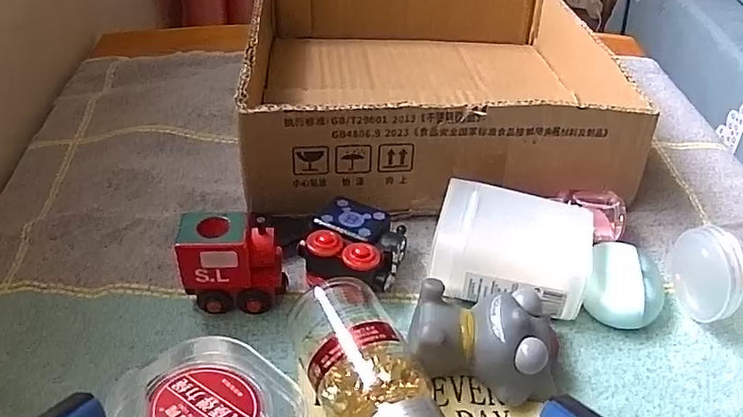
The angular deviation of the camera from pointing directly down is 51°.
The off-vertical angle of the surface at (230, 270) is 3°.
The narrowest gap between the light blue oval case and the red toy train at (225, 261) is 0.159 m.
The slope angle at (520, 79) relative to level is 2°.
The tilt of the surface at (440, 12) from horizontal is 86°.
